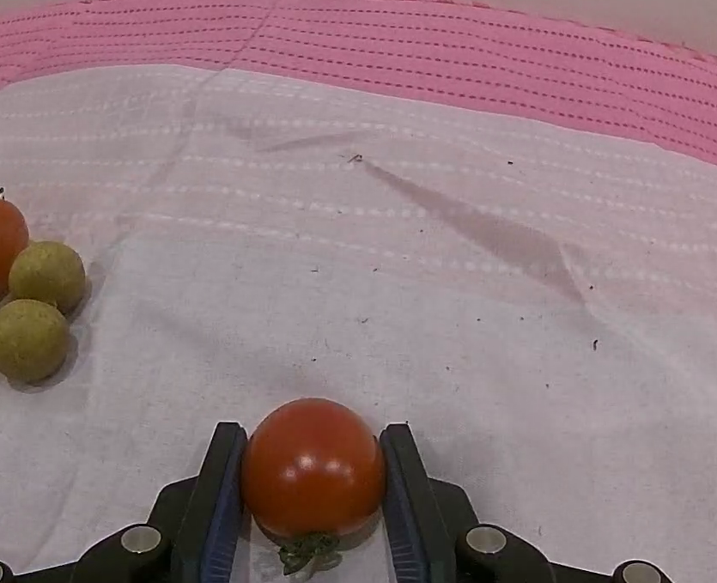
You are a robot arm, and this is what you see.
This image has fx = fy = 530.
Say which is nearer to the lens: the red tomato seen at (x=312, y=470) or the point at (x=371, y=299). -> Should be the red tomato seen at (x=312, y=470).
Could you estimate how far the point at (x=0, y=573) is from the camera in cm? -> 6.0 centimeters.
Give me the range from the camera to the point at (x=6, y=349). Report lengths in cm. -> Depth: 11.7 centimeters.
